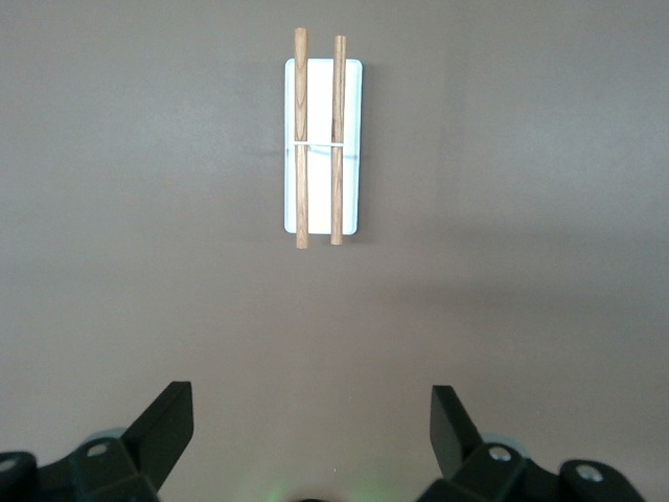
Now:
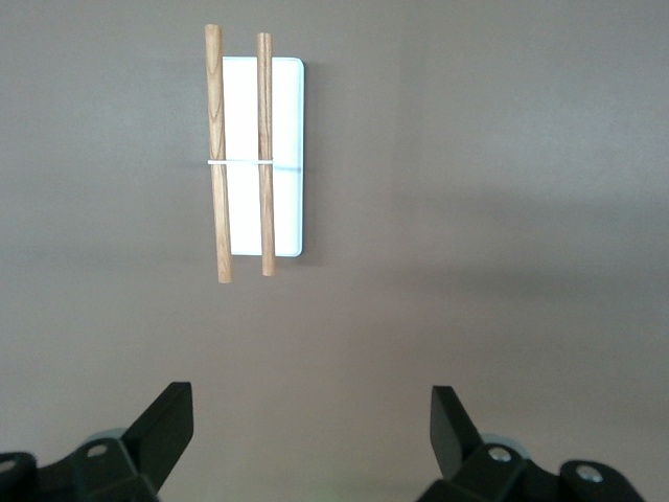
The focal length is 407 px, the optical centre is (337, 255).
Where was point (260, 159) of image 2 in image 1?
[334, 142]
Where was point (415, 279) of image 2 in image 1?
[457, 255]
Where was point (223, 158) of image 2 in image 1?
[305, 139]
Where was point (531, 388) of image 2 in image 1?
[562, 356]
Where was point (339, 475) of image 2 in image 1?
[385, 441]
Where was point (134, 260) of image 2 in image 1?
[204, 240]
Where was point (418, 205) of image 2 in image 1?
[460, 188]
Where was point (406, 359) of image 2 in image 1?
[448, 329]
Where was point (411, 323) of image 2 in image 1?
[453, 296]
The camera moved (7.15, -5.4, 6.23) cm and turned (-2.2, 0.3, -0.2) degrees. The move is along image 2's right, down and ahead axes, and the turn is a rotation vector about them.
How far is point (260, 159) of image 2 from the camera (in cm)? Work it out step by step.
Match in image 1: (334, 142)
Lens distortion: small
Without the rotation = (334, 142) rotated by (2.2, -0.3, 0.2) degrees = (332, 125)
Parallax in x = 332 - 260 = 72 px
Pixels from centre = 332 - 337 = -5 px
Depth = (focal length * move right - pixels from centre * move ahead) / parallax = (407 * 7.15 - (-5) * 6.23) / 72 = (2910.05 - (-31.15)) / 72 = 2941.2 / 72 = 40.8 cm
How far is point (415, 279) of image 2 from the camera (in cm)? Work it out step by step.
Match in image 1: (457, 255)
Lens distortion: small
Without the rotation = (457, 255) rotated by (2.2, -0.3, 0.2) degrees = (455, 240)
Parallax in x = 455 - 415 = 40 px
Pixels from centre = 455 - 337 = 118 px
Depth = (focal length * move right - pixels from centre * move ahead) / parallax = (407 * 7.15 - 118 * 6.23) / 40 = (2910.05 - 735.14) / 40 = 2174.91 / 40 = 54.4 cm
